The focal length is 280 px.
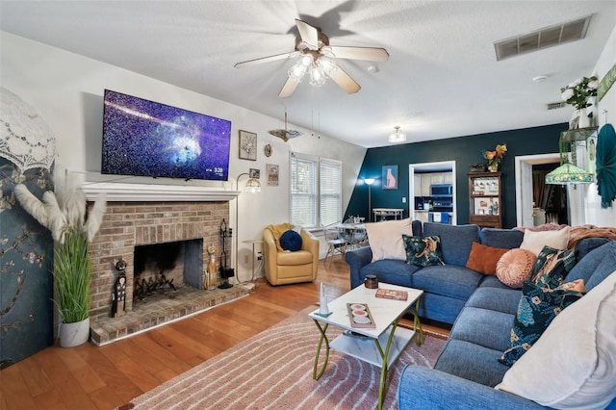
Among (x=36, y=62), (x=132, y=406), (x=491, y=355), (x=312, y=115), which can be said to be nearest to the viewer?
(x=491, y=355)

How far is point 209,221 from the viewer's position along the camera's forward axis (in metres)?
3.65

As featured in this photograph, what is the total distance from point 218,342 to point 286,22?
8.97ft

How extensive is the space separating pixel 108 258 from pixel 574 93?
5.05m

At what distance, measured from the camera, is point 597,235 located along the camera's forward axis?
2164mm

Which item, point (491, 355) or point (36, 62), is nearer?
point (491, 355)

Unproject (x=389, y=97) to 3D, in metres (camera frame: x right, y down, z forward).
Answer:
(1.10, -1.45, 3.73)

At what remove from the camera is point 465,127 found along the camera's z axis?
17.3 feet

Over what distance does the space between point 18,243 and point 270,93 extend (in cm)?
289

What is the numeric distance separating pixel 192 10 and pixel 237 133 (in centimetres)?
214

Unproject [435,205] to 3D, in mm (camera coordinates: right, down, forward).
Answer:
(3939, 15, 8508)

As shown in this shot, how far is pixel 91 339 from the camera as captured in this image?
2.45 metres

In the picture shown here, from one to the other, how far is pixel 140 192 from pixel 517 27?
3.72 meters

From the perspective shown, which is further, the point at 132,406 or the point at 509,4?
the point at 509,4

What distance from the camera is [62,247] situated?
238cm

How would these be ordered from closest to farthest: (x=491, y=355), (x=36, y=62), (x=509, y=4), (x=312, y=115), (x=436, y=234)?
(x=491, y=355)
(x=509, y=4)
(x=36, y=62)
(x=436, y=234)
(x=312, y=115)

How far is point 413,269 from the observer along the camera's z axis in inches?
118

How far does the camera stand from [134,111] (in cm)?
279

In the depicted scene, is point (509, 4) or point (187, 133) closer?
point (509, 4)

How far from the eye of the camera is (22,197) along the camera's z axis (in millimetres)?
2137

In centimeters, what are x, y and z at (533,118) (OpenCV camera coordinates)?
(387, -148, 473)

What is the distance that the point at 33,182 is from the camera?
89.4 inches

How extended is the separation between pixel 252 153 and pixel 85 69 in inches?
84.6
